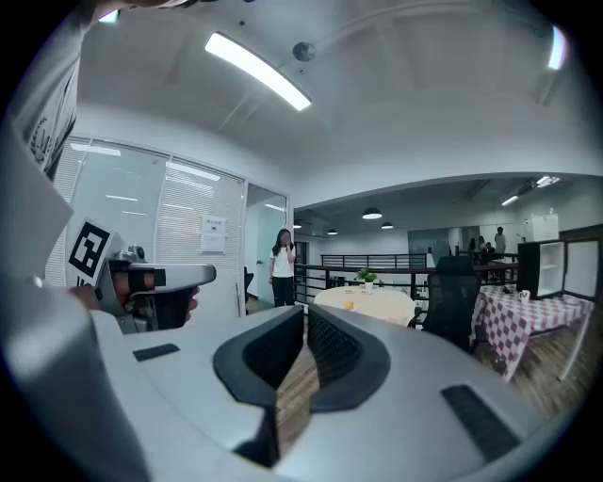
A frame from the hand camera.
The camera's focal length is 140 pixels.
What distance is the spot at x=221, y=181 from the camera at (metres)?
It's roughly 1.774 metres from the lens.

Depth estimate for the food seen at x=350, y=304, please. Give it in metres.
I'd say 1.119 metres.

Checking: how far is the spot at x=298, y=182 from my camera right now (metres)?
The spot at x=298, y=182 sits about 2.958 metres away.

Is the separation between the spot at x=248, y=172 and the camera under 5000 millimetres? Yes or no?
yes

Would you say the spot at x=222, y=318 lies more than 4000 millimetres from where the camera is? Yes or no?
no

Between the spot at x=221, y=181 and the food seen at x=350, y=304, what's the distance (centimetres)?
I get 218.7 centimetres.

